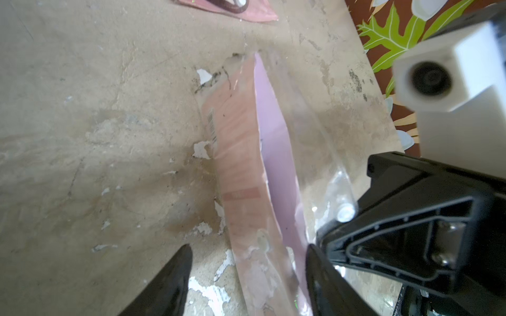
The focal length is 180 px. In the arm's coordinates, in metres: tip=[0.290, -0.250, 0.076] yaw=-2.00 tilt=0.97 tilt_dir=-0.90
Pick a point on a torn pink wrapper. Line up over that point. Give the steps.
Torn pink wrapper: pixel (259, 12)
Where the gripper would land: (208, 245)
Error right in the picture: about 0.050 m
Error up in the picture: about 0.294 m
Picture right, in the arm's axes = (cos(yaw), sin(yaw)) = (cos(-2.00), sin(-2.00)) = (-0.416, -0.909)
Picture up, in the arm's axes = (-sin(yaw), cos(yaw)) = (0.909, -0.416)
Move = error right * picture right + error up * picture up = 0.050 * (-0.416, -0.909) + 0.294 * (0.909, -0.416) = (0.246, -0.168) m
New position = tip + move = (0.290, -0.250) + (0.246, -0.168) = (0.536, -0.418) m
Length of the move = sqrt(0.246^2 + (-0.168)^2) = 0.298 m
Lined up to begin with (within 0.02 m)? 0.298 >= 0.02, so no
